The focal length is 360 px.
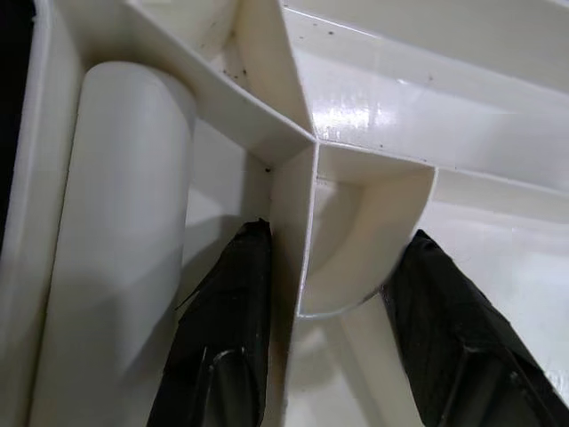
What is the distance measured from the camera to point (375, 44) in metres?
0.13

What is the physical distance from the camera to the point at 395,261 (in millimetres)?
88

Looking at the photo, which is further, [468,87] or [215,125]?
[468,87]

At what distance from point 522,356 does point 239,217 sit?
72mm

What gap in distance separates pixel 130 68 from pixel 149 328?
0.06 m

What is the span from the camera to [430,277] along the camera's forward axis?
0.245 ft

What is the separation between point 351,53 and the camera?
0.429ft

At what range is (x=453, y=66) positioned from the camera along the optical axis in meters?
0.14

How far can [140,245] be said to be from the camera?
0.08m

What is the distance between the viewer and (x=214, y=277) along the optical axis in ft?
0.23

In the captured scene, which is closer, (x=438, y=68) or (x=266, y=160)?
(x=266, y=160)

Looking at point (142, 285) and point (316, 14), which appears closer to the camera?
point (142, 285)

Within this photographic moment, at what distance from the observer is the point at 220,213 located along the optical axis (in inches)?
3.86

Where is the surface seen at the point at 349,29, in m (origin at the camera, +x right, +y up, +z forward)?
(0.021, 0.062, 0.123)

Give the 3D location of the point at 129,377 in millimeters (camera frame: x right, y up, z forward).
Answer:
(-31, -32, 70)

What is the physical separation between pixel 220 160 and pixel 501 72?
0.387 feet
